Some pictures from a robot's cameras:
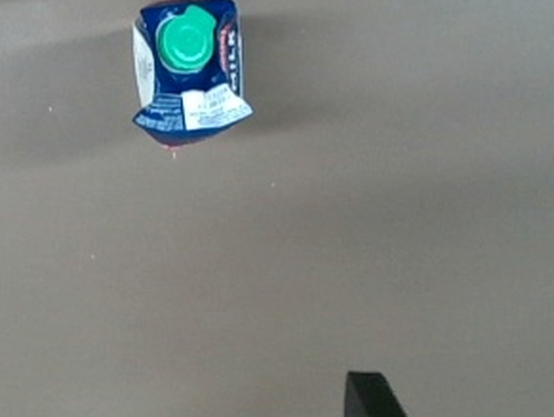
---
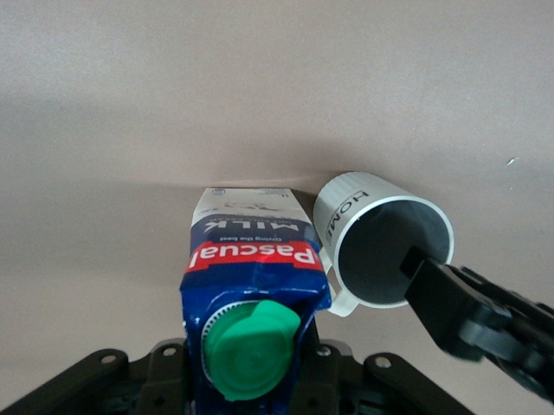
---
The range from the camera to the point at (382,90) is 275 mm.
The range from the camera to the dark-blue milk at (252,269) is 118 mm.
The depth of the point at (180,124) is 269 mm.
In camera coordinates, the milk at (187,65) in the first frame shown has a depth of 389 mm.
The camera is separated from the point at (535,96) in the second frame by 288 mm.
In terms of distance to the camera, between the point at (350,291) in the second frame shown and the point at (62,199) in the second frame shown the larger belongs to the point at (62,199) in the second frame shown.
